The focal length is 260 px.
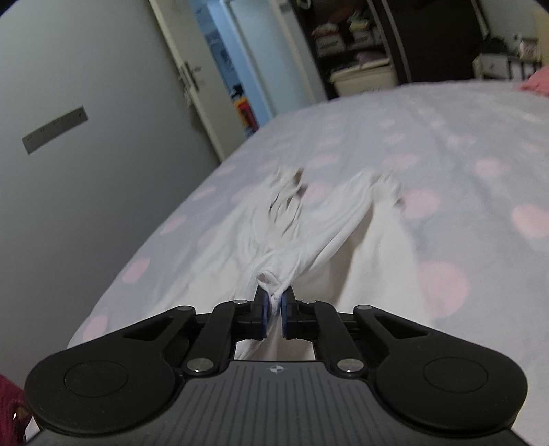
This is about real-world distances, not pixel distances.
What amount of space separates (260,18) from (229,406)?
364.1 centimetres

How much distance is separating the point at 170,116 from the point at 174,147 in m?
0.223

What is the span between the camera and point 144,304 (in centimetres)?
35.5

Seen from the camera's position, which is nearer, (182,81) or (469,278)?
(469,278)

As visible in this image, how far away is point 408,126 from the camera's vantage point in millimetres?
578

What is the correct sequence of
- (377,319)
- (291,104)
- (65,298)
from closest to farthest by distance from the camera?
(377,319) → (65,298) → (291,104)

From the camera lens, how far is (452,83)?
3.114 ft

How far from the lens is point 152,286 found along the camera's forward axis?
15.33 inches

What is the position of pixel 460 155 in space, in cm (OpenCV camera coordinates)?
(34.8, -14.2, 37.8)

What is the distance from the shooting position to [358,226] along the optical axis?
0.273 meters

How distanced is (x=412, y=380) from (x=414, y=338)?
20 mm

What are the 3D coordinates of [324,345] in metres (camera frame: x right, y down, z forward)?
(0.015, 0.036, 0.074)

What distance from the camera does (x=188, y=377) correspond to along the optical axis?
5.8 centimetres

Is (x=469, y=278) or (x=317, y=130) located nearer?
(x=469, y=278)

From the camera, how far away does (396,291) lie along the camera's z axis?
0.213 metres

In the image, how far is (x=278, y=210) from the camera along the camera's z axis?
38.5 centimetres

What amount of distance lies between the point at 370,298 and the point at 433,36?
2.380 meters
